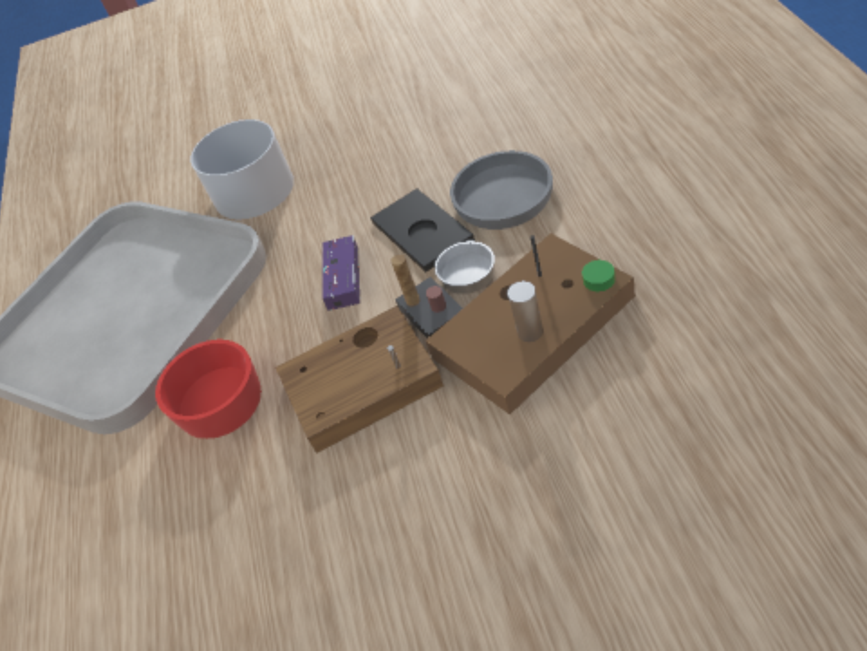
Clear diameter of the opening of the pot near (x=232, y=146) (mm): 97
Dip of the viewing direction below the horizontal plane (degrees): 47
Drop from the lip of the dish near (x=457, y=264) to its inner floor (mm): 13
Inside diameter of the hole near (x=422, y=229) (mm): 32
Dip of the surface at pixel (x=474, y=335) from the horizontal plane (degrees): 0
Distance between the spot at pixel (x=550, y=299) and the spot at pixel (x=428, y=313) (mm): 120
